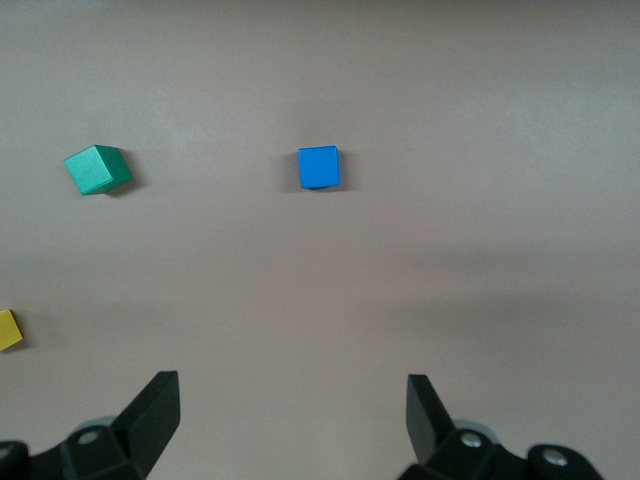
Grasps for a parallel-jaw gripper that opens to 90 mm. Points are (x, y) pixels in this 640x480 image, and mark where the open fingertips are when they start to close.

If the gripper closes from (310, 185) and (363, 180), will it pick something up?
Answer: No

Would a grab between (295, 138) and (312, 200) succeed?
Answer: Yes

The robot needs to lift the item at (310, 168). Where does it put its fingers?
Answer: [[292, 169], [345, 167]]

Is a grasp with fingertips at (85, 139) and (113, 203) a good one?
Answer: Yes

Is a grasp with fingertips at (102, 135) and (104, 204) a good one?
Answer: Yes

